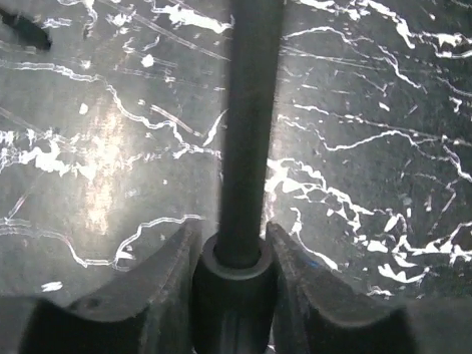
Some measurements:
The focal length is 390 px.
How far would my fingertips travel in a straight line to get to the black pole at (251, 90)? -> 7.2 cm
